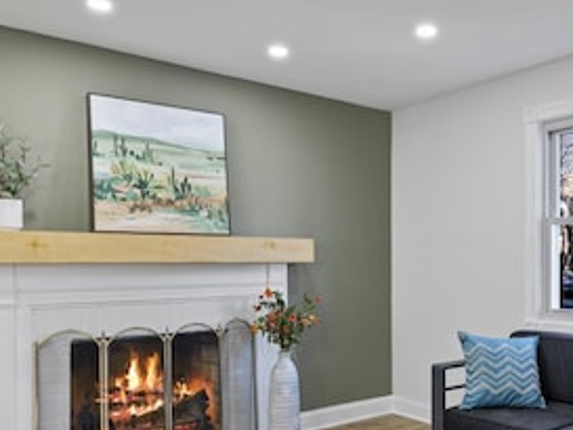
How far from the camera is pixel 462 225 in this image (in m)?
4.56

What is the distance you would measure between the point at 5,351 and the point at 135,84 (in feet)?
5.82

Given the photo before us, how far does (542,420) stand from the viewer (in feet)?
9.76

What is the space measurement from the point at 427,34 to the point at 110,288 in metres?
2.42

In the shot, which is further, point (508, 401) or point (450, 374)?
point (450, 374)

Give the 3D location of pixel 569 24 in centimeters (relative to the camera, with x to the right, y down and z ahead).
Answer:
(159, -107, 334)

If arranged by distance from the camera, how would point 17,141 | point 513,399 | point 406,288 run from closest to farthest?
point 513,399, point 17,141, point 406,288

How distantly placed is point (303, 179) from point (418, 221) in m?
1.00

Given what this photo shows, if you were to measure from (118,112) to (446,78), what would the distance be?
220cm

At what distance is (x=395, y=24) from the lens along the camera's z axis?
11.5ft

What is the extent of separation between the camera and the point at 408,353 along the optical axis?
4991mm

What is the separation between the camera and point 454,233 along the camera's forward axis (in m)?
4.63

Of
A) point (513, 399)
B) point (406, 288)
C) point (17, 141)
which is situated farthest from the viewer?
point (406, 288)

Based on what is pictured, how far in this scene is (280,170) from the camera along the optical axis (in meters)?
4.77

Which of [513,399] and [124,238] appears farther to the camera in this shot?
[124,238]

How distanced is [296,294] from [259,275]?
436 mm

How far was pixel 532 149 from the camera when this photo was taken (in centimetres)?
406

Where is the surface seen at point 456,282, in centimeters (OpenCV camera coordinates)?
(131, 51, 457)

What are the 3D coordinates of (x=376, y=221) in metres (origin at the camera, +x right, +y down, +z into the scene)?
(0.78, 0.06, 5.20)

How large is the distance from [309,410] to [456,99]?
8.68ft

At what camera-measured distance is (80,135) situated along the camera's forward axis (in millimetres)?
4050

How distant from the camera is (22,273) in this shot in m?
3.71
